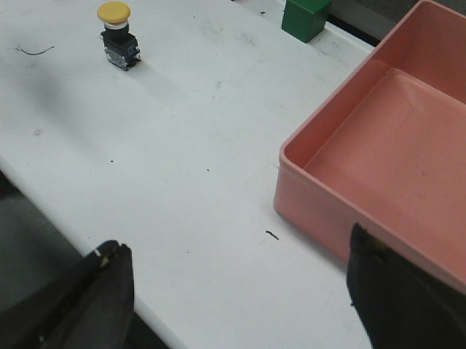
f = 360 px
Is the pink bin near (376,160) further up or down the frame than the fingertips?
up
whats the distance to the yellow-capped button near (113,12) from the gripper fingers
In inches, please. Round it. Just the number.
16
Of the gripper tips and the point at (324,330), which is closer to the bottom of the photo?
the point at (324,330)
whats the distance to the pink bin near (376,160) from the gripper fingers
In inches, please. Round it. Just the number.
14
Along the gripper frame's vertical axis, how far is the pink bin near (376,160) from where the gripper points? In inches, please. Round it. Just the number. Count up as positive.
-3
